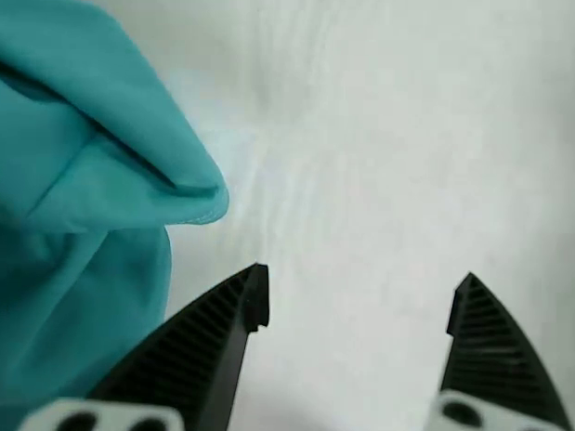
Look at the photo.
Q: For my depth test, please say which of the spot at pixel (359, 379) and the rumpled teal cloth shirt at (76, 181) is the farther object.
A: The spot at pixel (359, 379), it's more distant.
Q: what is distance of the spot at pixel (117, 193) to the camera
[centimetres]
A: Roughly 13.6cm.
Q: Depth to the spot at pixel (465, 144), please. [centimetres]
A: The spot at pixel (465, 144) sits about 17.8cm away.
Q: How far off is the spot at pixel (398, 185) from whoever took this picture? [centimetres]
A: About 18.6cm.
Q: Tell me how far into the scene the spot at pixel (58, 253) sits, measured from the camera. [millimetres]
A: I'd estimate 138mm.
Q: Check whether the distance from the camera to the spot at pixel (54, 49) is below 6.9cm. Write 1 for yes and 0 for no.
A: 0
